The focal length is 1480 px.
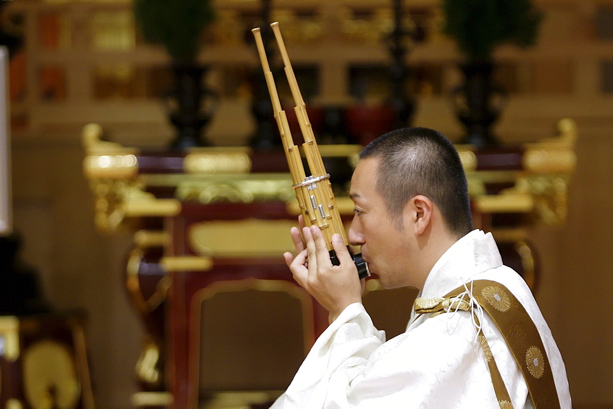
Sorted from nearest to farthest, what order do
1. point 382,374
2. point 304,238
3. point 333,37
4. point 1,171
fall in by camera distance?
point 382,374 → point 304,238 → point 1,171 → point 333,37

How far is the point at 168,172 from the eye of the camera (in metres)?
5.08

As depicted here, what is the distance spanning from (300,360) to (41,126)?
1752mm

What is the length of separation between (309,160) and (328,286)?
28 cm

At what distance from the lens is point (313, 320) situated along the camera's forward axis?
186 inches

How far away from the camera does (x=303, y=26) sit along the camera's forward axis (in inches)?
301

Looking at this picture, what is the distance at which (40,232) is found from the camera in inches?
292

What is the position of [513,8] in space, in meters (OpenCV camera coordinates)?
(0.84, -0.80, 6.02)

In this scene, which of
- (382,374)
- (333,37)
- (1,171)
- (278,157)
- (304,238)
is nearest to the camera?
(382,374)

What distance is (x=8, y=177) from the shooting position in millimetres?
6512

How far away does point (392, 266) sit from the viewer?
2672mm

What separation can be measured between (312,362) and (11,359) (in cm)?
313

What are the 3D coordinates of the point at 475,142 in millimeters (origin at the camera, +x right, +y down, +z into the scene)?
(646, -238, 5676)

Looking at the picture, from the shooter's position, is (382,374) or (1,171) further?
(1,171)

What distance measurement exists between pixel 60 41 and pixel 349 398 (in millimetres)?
5677

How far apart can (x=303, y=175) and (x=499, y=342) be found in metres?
0.55

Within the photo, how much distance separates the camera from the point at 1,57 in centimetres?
671

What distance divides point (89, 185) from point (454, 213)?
501 cm

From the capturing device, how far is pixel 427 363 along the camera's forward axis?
2232 millimetres

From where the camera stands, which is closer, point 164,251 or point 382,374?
point 382,374

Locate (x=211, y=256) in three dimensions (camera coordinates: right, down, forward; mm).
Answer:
(-309, 171, 4840)

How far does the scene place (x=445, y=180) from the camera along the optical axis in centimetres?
257

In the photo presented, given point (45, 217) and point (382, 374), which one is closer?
point (382, 374)
